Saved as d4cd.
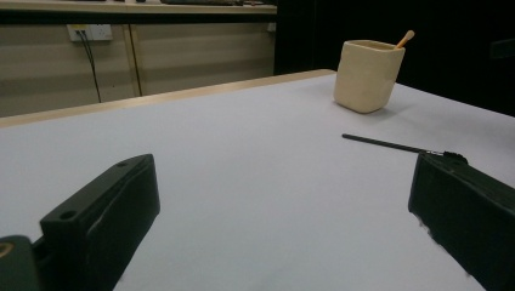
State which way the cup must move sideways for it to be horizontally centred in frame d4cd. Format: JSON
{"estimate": "left"}
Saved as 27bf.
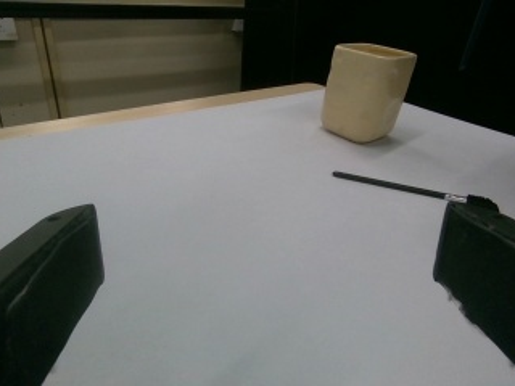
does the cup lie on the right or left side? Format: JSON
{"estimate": "right"}
